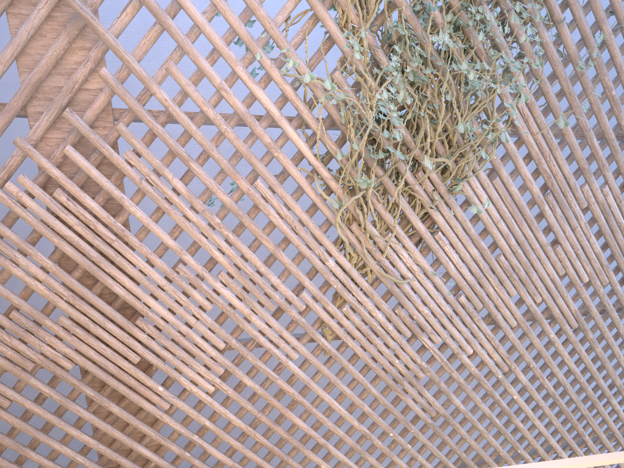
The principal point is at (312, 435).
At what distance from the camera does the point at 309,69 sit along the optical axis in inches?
66.7

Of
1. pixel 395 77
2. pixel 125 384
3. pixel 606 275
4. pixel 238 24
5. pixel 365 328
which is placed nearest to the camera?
pixel 238 24

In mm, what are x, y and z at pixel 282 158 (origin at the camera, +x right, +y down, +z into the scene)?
(-101, -950, 1720)

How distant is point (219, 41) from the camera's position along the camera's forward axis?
5.03 feet

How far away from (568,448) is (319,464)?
1.55 m

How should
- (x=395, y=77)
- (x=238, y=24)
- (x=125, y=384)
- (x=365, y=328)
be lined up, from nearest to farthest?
(x=238, y=24) < (x=395, y=77) < (x=125, y=384) < (x=365, y=328)

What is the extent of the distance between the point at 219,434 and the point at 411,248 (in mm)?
1074

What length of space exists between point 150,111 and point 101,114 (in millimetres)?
154

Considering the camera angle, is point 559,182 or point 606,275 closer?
point 559,182

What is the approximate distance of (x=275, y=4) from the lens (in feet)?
8.92

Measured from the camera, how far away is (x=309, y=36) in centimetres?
281

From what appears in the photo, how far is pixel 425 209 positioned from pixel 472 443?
1133 mm

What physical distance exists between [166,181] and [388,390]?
187 cm

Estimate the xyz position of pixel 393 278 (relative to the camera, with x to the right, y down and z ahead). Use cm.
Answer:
(32, -63, 199)

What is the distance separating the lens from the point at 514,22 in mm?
1805

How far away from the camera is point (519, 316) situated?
7.57ft

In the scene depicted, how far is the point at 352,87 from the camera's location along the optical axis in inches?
69.5

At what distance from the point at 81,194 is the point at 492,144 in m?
1.53

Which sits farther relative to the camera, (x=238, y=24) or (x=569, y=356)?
(x=569, y=356)

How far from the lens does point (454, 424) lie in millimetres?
2424

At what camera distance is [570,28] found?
1940mm

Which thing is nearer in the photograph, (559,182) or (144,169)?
(144,169)

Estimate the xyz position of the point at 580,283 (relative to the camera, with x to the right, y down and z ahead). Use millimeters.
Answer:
(1261, -714, 2356)
